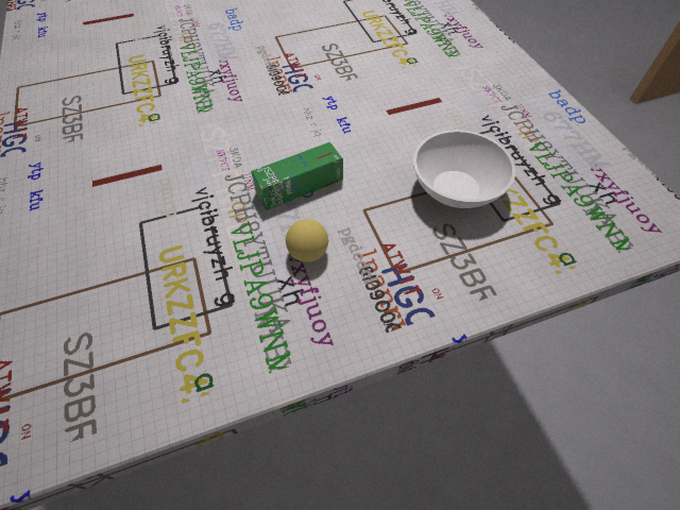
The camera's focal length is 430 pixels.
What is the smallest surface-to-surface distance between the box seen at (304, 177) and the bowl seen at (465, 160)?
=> 71 mm.
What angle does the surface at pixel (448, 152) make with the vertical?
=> 37°.
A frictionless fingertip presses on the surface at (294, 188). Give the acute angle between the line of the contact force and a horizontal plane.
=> 0°.
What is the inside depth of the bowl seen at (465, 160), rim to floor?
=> 35 mm.
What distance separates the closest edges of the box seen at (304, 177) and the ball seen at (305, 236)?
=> 48 mm.
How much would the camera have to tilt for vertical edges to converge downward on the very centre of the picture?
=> 34°.
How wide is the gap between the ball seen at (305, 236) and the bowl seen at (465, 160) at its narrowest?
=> 106 mm.
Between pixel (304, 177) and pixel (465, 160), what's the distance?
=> 178 mm.
